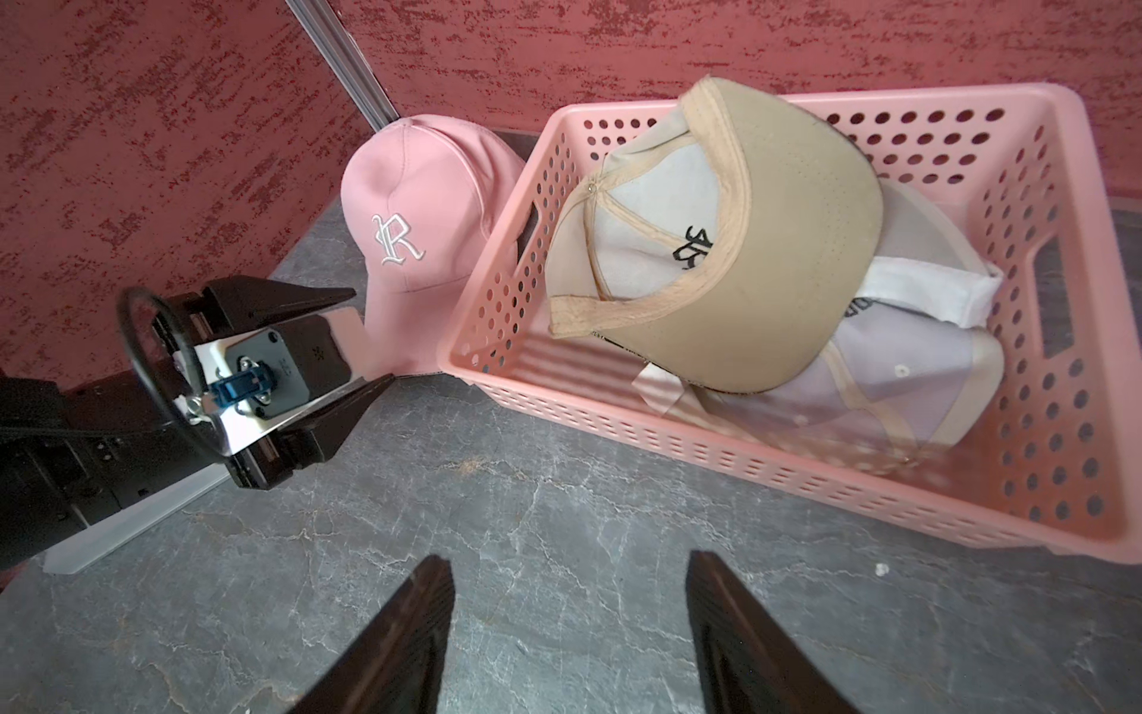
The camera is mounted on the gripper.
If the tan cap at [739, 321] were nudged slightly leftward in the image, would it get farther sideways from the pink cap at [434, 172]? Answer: No
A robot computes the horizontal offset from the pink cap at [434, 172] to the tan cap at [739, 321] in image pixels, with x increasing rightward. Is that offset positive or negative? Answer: Positive
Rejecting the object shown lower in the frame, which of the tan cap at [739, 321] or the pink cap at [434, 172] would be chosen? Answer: The pink cap
